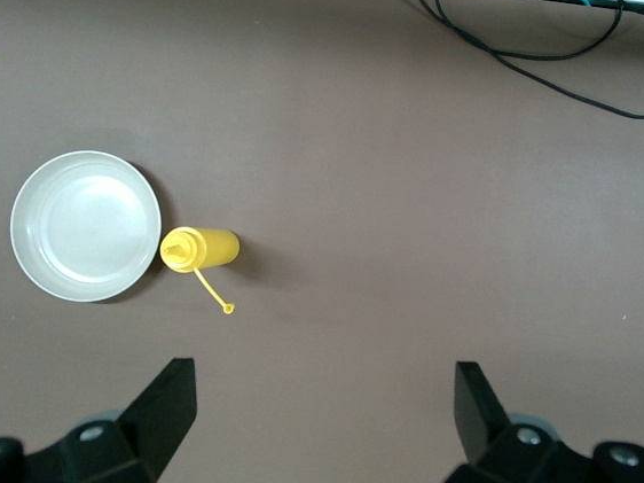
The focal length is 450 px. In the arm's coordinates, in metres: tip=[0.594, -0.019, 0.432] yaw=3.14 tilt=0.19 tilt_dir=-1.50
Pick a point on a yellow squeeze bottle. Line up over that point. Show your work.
Yellow squeeze bottle: pixel (190, 248)
Spot straight below the gripper: (352, 278)
Error right in the picture ≈ -0.161 m
Error up in the picture ≈ 0.044 m
Picture right, in the arm's axes = (cos(yaw), sin(yaw)) = (cos(3.14), sin(3.14)) = (-1.000, 0.002)
Picture up, in the arm's axes = (-sin(yaw), cos(yaw)) = (-0.002, -1.000)
Move = error right * picture right + error up * picture up = -0.161 * (-1.000, 0.002) + 0.044 * (-0.002, -1.000) = (0.161, -0.044) m
New position = tip + move = (0.594, -0.019) + (0.161, -0.044) = (0.755, -0.063) m
Length of the move = sqrt(0.161^2 + (-0.044)^2) = 0.167 m
Lined up already (within 0.02 m)? 0.167 >= 0.02, so no
